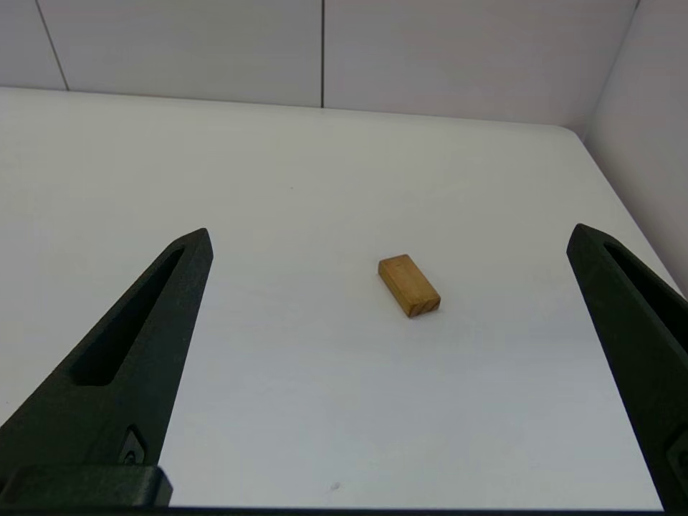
Less than 200 millimetres between the lens and the rectangular block at x=410, y=286?
1) No
2) Yes
Answer:
1
In this image, is the surface at x=213, y=286 over 200 millimetres away from the camera?
1) Yes
2) No
Answer:
1
Camera-to-surface at x=454, y=229 range?
1) 53 millimetres
2) 459 millimetres
3) 223 millimetres
4) 108 millimetres
Answer:
2
How long would a straight line from the surface at x=213, y=286 to the rectangular block at x=410, y=286 be?
1) 488 millimetres
2) 92 millimetres
3) 161 millimetres
4) 280 millimetres
Answer:
3
Is the surface at x=236, y=26 less than 300 millimetres away from where the picture was taken?
1) Yes
2) No
Answer:
2
